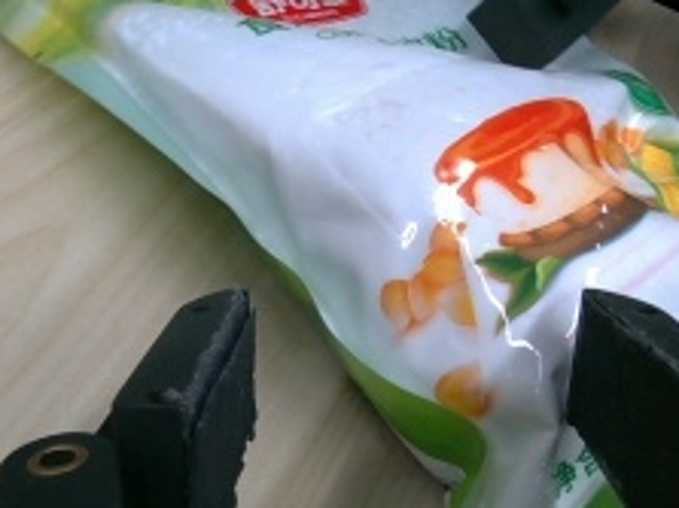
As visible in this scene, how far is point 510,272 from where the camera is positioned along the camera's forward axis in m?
0.095

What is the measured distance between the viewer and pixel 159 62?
0.476 feet

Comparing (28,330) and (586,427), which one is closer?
(586,427)

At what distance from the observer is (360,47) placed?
0.141 meters

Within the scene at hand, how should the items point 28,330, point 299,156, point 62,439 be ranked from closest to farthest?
1. point 62,439
2. point 299,156
3. point 28,330

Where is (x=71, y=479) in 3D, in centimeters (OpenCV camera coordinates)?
(-2.6, 2.2, 6.2)

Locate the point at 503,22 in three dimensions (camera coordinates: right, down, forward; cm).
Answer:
(4.3, -6.1, 17.7)

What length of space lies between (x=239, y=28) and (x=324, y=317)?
0.076 metres

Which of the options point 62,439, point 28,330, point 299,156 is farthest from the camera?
point 28,330

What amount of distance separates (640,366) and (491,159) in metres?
0.042

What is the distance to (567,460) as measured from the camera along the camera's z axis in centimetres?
9.0

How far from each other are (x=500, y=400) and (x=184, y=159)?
3.28 inches

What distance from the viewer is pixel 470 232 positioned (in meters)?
0.098

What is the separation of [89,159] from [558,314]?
0.123m

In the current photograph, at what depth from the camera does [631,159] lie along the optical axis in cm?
12.0

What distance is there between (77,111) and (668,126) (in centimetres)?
14.0

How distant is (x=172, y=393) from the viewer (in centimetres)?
6.9

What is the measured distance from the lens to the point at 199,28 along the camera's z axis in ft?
0.498

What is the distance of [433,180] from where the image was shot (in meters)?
0.103

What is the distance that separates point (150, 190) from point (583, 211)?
0.343ft

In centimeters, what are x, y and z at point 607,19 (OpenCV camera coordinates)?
(9.8, -8.5, 24.4)

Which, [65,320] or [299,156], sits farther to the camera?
[65,320]
